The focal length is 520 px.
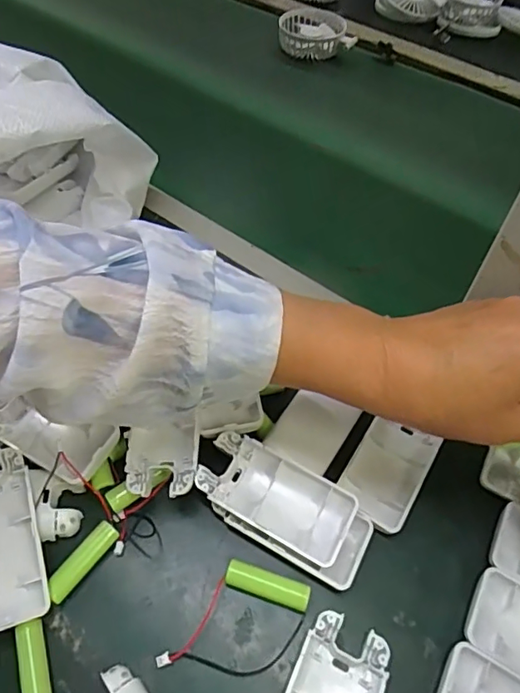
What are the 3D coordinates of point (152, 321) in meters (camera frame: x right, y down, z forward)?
(-0.048, -0.011, 0.234)

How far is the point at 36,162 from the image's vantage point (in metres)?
0.457

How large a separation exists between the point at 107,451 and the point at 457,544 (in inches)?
8.97

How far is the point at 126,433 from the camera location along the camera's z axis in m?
0.340

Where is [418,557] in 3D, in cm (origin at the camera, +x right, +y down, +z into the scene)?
(9.7, 12.9, 33.0)

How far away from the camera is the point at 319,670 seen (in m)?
0.299

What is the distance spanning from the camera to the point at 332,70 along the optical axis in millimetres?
694

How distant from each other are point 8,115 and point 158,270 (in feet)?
0.673

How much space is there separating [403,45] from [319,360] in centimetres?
64.7

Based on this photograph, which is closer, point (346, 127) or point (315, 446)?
point (315, 446)

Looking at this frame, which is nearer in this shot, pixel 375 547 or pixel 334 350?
pixel 334 350

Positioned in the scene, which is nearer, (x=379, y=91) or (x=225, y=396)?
(x=225, y=396)

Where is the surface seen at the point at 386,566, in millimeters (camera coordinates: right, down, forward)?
(77, 133, 328)

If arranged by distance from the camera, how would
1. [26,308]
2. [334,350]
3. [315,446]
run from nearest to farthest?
[26,308], [334,350], [315,446]

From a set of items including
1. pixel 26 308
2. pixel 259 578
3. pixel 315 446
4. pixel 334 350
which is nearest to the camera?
pixel 26 308

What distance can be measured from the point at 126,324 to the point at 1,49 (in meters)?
0.291

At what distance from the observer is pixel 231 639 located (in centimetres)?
30.7

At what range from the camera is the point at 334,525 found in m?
0.326

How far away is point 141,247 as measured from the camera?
24.9cm

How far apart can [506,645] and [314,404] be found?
173 millimetres

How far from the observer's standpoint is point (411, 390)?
0.251 meters

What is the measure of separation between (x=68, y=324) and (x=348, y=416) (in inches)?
8.19

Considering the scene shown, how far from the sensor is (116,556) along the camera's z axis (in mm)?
328
